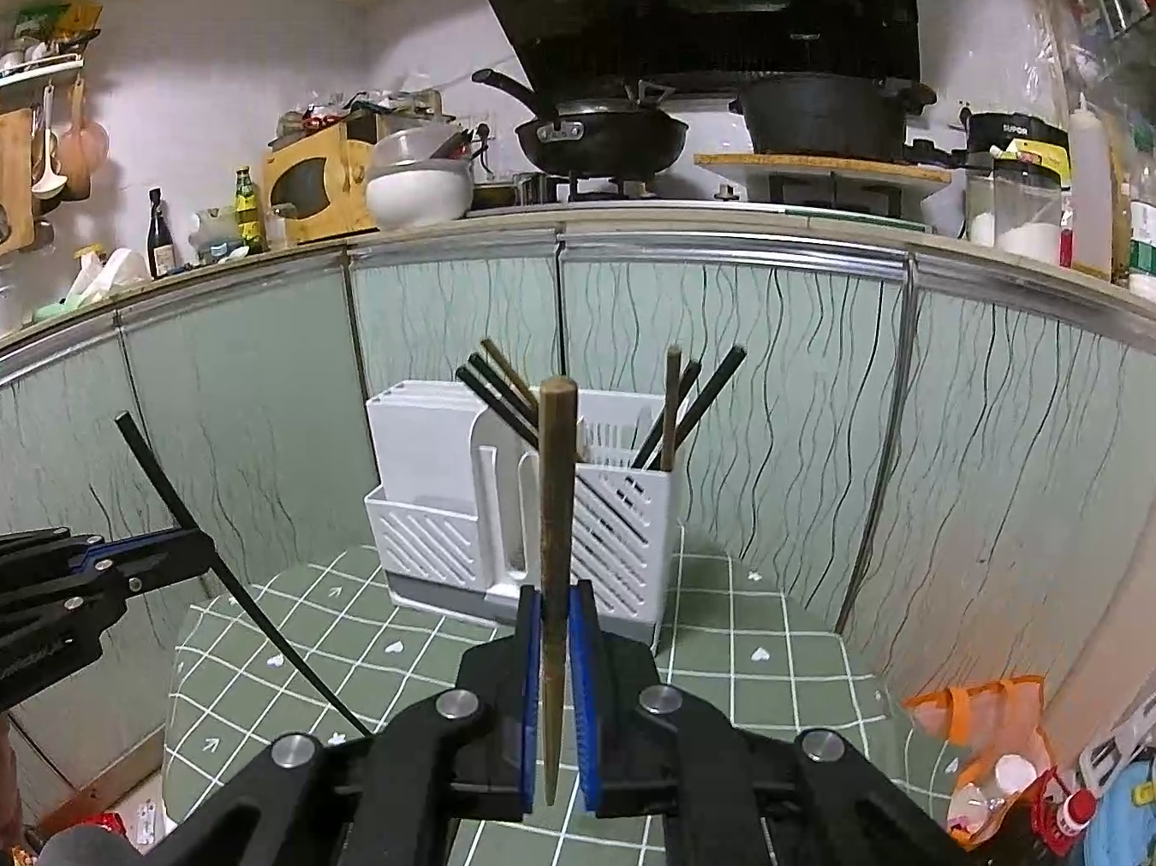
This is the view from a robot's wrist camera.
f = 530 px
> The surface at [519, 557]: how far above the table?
Its height is 75mm.
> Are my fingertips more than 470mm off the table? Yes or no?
no
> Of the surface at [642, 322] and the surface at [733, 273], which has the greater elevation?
The surface at [733, 273] is higher.
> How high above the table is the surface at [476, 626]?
Its height is 0mm.
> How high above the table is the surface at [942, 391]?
It's 158mm up.
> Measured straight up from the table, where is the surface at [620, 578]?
Its height is 74mm.
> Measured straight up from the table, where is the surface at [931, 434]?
Its height is 105mm.
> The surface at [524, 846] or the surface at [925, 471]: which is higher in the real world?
It's the surface at [925, 471].
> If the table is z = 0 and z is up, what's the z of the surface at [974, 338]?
It's 226mm up.
